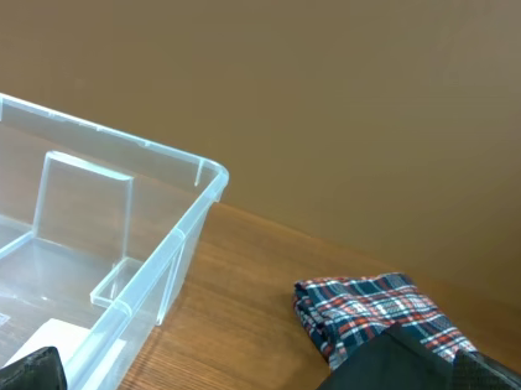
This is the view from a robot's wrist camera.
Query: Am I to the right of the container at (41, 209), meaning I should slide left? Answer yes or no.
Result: yes
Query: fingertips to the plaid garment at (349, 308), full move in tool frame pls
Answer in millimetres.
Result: Go 81 millimetres right, 177 millimetres down and 261 millimetres forward.
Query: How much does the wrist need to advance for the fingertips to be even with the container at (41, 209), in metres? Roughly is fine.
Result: It's 0.31 metres.
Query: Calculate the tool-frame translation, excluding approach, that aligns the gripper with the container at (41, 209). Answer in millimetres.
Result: To center the container at (41, 209) on the tool axis, the gripper moves 237 millimetres left and 90 millimetres down.
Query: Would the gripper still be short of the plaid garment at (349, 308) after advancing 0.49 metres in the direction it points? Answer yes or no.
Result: no
